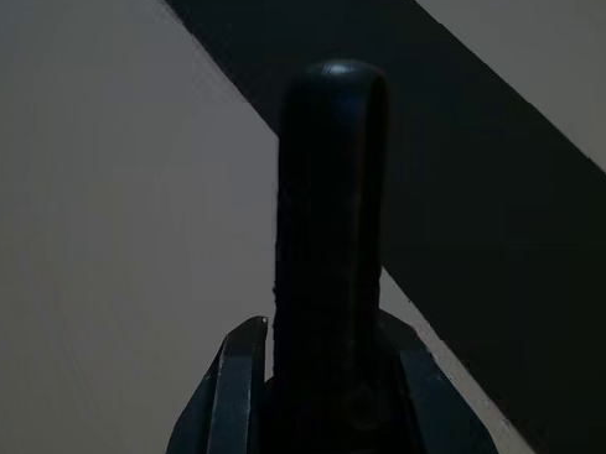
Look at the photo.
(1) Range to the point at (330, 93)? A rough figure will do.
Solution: I'd say 7cm.
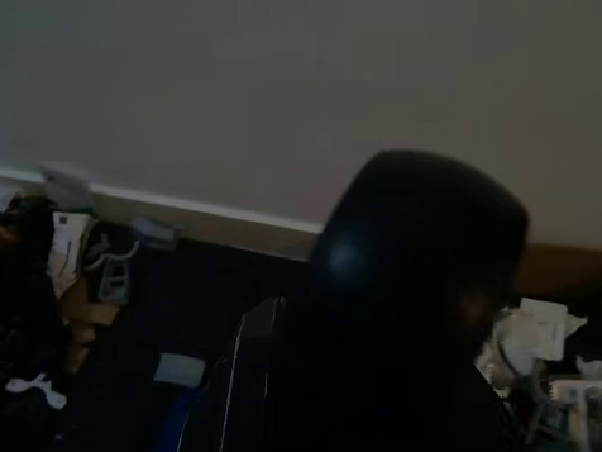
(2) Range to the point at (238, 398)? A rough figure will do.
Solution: I'd say 7cm.
